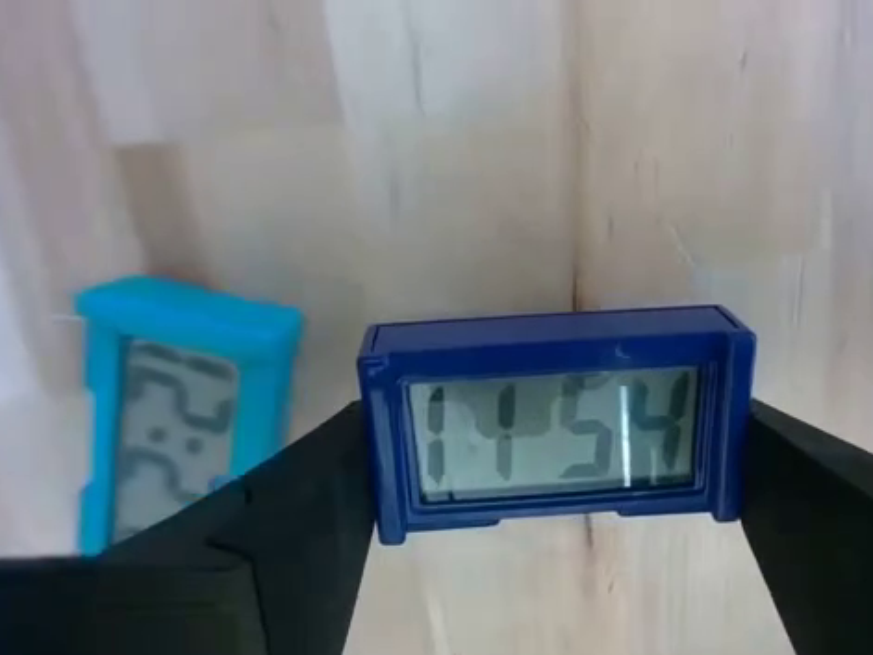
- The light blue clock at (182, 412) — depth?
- 0.114 m
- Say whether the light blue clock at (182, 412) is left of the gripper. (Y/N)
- Y
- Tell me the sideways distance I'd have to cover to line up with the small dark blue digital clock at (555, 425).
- 0.003 m left
